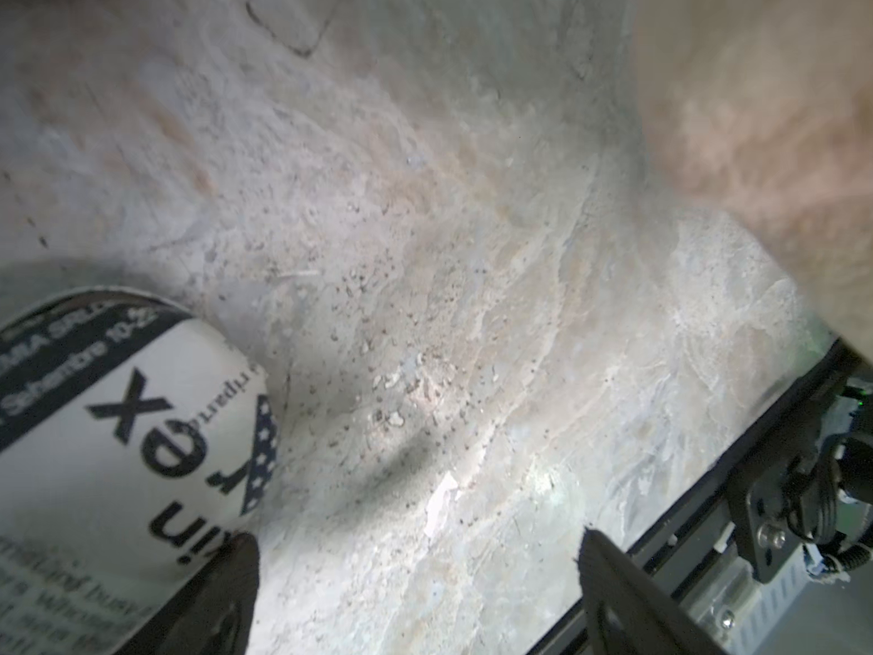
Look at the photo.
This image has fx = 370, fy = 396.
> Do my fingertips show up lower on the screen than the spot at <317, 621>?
no
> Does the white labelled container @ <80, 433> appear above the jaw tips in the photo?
yes
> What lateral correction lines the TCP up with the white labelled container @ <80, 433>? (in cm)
5.7 centimetres to the left
